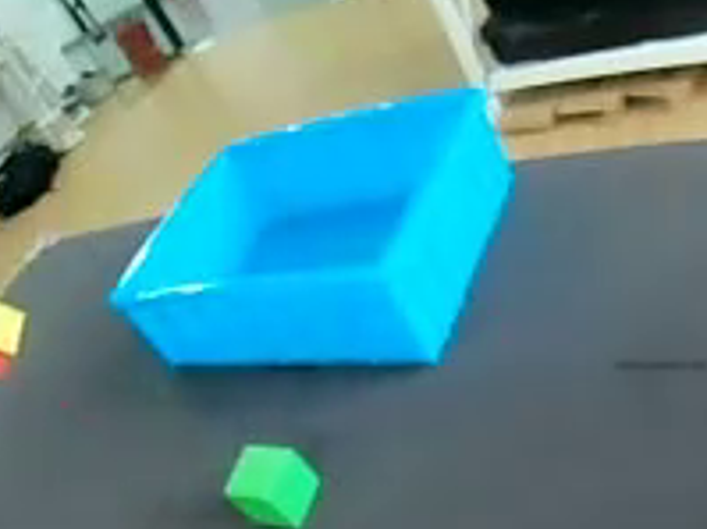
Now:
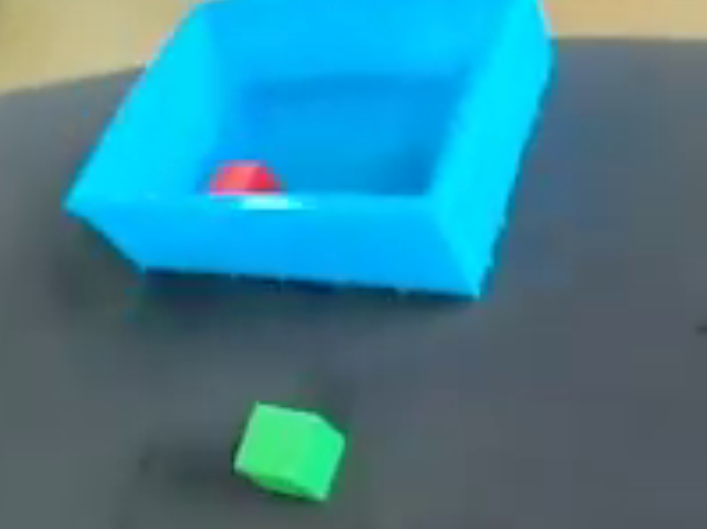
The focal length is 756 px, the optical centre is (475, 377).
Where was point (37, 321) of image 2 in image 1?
[80, 410]
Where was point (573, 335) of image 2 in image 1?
[518, 381]
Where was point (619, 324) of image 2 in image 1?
[557, 369]
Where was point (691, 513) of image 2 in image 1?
[612, 513]
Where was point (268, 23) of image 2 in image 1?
[281, 157]
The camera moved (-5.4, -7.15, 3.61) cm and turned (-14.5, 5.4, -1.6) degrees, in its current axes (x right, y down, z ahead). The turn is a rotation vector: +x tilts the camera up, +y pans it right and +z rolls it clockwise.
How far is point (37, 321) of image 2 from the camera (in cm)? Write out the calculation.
Match in image 1: (80, 410)
Lens distortion: too large to triangulate
Depth by eye ≈ 42.6 cm
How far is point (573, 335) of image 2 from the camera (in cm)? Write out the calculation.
Match in image 1: (518, 381)
Lens distortion: small
With the camera's turn undone = (518, 381) rotated by (14.5, -5.4, 1.6) degrees = (449, 186)
Parallax in y = 186 - 335 = -149 px
Pixels from centre = 186 - 377 = -191 px
Depth = (focal length × move down - pixels from centre × move ahead) / parallax = (756 × (-7.15) - (-191) × 3.61) / (-149) = (-5405.4 - (-689.51)) / (-149) = -4715.89 / (-149) = 31.7 cm
